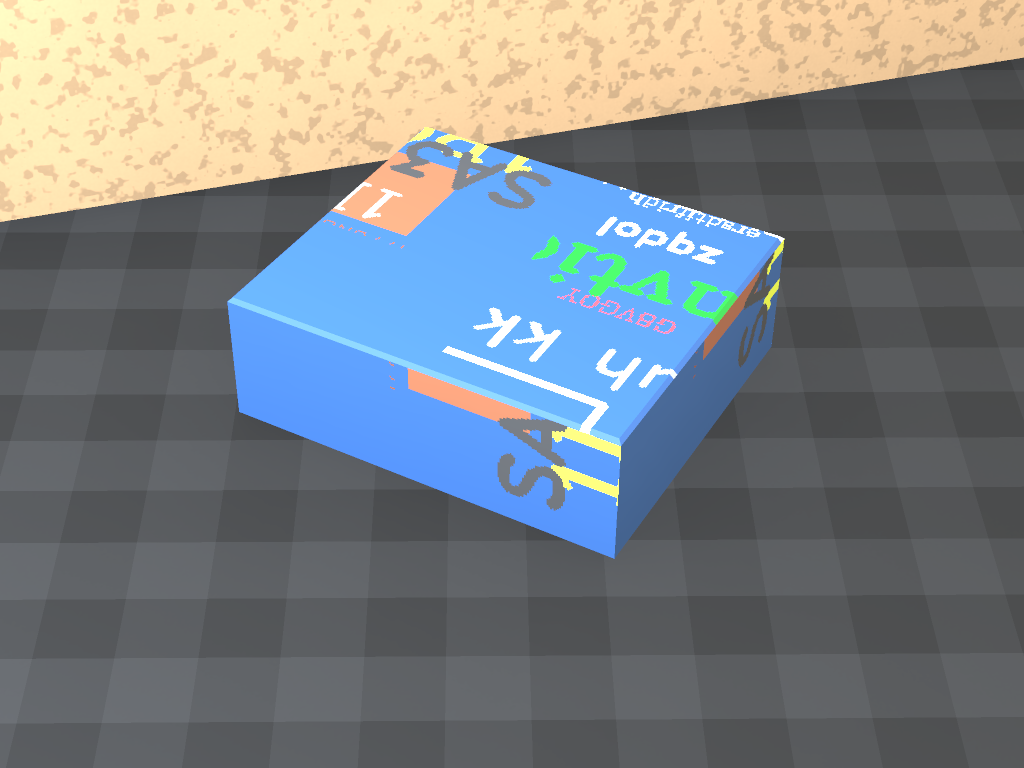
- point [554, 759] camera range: 12.2 in
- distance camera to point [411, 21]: 16.7 in
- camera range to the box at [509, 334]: 13.8 in
